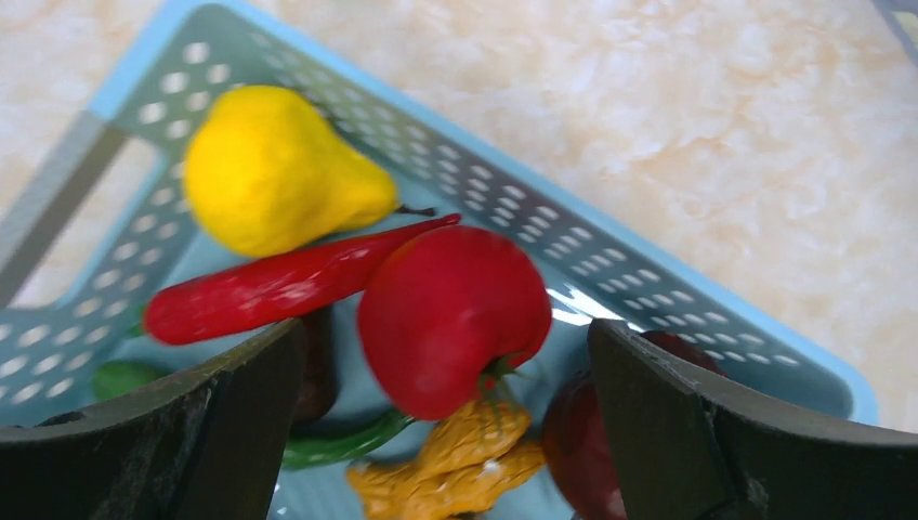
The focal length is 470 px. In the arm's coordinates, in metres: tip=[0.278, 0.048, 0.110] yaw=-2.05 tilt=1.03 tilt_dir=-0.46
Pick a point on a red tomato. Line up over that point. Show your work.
Red tomato: at (454, 311)
Where the gripper would land: (449, 328)
Gap right in the picture ≈ 0.001 m
Gap up in the picture ≈ 0.006 m
Picture right, in the arm's axes = (cos(yaw), sin(yaw)) = (cos(-2.05), sin(-2.05)) = (-0.461, -0.887)
Picture up, in the arm's axes = (-sin(yaw), cos(yaw)) = (0.887, -0.461)
Move = gap right · picture right + gap up · picture up = 0.001 · (-0.461, -0.887) + 0.006 · (0.887, -0.461) = (0.005, -0.004) m
Goal = tip + move = (0.278, 0.048) + (0.005, -0.004) = (0.283, 0.044) m
Length of the move = √(0.005² + (-0.004)²) = 0.006 m
Lined up before the move (within 0.02 m)? 0.006 < 0.02, so yes
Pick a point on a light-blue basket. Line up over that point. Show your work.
Light-blue basket: at (211, 46)
Where the gripper would land: (449, 328)
Gap right in the picture ≈ -0.097 m
Gap up in the picture ≈ 0.112 m
Picture right, in the arm's axes = (cos(yaw), sin(yaw)) = (cos(-2.05), sin(-2.05)) = (-0.461, -0.887)
Picture up, in the arm's axes = (-sin(yaw), cos(yaw)) = (0.887, -0.461)
Move = gap right · picture right + gap up · picture up = -0.097 · (-0.461, -0.887) + 0.112 · (0.887, -0.461) = (0.144, 0.034) m
Goal = tip + move = (0.278, 0.048) + (0.144, 0.034) = (0.422, 0.082) m
Length of the move = √(0.144² + 0.034²) = 0.148 m
Lined up before the move (within 0.02 m)? 0.148 ≥ 0.02, so no
